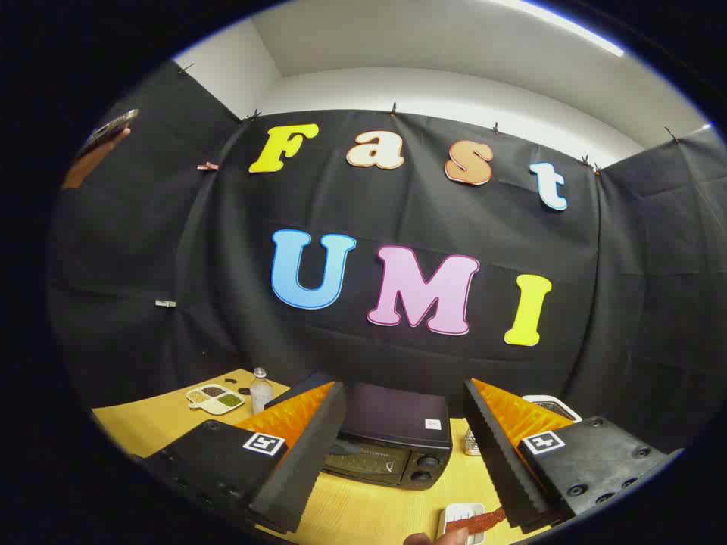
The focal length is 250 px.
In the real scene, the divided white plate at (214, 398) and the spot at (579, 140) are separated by 216.1 centimeters, point to point.
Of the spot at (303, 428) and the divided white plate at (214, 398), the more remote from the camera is the divided white plate at (214, 398).
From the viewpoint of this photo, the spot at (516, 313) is 74.0 centimeters away.
